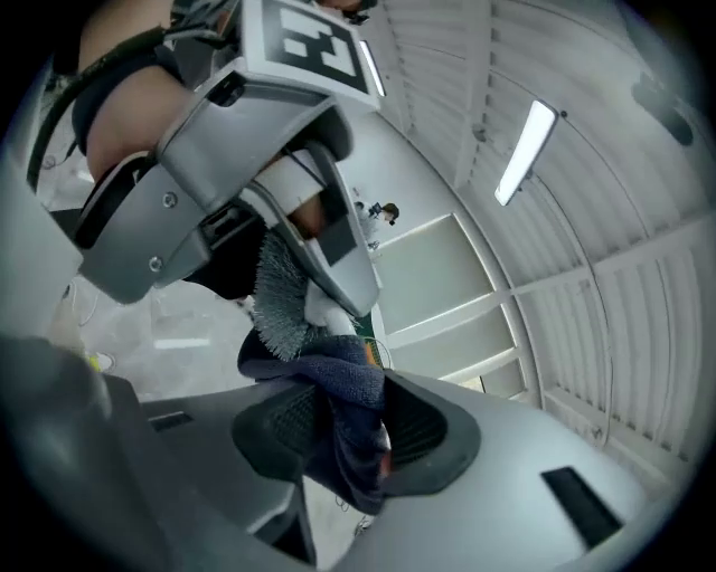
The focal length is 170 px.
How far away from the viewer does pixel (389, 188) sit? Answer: The z-distance from the camera to pixel (389, 188) is 289.3 centimeters.
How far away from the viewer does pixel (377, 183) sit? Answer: The z-distance from the camera to pixel (377, 183) is 297.0 centimeters.
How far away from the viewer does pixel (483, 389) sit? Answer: The z-distance from the camera to pixel (483, 389) is 216.7 centimeters.
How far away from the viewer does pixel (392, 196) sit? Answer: The z-distance from the camera to pixel (392, 196) is 287.3 centimeters.
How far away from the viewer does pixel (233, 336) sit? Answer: The z-distance from the camera to pixel (233, 336) is 95.8 centimeters.
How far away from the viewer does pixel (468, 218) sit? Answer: The z-distance from the camera to pixel (468, 218) is 239.6 centimeters.
